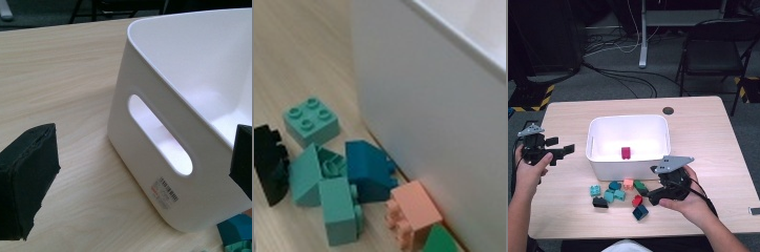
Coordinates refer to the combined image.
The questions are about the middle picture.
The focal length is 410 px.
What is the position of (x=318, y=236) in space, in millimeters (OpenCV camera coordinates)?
(-41, 73, 263)

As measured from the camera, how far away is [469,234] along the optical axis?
0.231 metres

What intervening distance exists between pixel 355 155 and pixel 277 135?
0.200 ft

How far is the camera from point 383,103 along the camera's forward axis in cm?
26.2

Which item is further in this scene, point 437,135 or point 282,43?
point 282,43

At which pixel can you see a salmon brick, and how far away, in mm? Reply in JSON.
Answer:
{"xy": [411, 215], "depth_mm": 239}

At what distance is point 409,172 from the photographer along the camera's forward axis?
27.2 cm

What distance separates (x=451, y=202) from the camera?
0.768ft

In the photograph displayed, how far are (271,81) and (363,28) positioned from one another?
0.504ft

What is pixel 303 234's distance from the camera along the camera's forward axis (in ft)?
0.864

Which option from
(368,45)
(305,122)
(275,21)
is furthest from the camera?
(275,21)

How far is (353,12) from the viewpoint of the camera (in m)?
0.241

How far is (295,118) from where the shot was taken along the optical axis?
30.7cm

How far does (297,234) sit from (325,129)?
8.3 centimetres

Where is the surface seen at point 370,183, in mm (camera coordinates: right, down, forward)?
(-6, 38, 264)

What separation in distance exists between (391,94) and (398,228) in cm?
8.1

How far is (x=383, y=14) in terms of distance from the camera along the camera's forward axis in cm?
20.7

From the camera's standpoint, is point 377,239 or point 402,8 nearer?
point 402,8
